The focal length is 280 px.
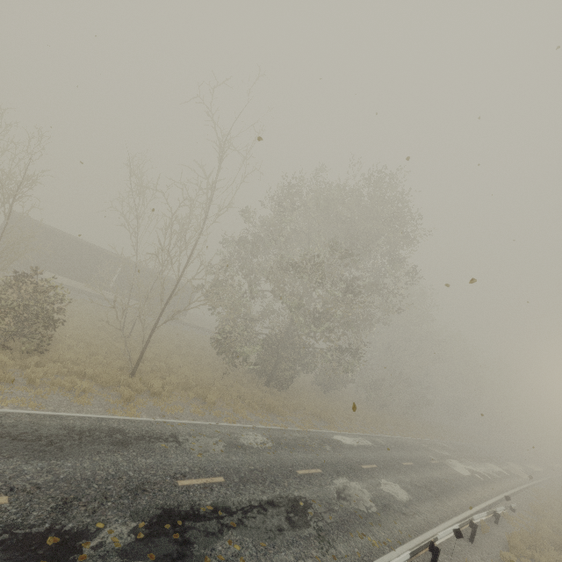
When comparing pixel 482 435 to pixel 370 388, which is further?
pixel 482 435

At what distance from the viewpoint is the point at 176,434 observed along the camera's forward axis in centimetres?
1012

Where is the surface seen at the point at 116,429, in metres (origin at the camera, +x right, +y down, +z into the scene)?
(-5.23, 4.73, 8.92)

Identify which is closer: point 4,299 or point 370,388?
point 4,299

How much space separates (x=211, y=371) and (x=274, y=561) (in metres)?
15.2

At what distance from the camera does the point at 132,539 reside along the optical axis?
18.1 feet

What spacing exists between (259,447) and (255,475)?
2233mm

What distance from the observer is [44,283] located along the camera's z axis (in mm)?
11766

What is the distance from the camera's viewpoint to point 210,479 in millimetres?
8289

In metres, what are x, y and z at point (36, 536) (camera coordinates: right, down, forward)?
(-4.25, 4.43, 4.88)

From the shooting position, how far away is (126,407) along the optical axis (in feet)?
36.0

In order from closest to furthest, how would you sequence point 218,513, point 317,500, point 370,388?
point 218,513 < point 317,500 < point 370,388

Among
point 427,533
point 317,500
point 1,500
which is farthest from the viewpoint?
point 427,533

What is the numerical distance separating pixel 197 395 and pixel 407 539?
10737 mm

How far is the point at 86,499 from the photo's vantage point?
5969 mm

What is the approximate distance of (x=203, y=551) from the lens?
594 centimetres

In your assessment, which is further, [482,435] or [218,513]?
[482,435]

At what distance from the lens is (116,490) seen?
21.3 feet

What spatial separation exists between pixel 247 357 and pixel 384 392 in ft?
70.4

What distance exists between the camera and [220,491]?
7.96m

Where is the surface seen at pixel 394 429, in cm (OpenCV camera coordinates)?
(1110, 1453, 2742)

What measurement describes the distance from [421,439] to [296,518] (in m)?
25.1
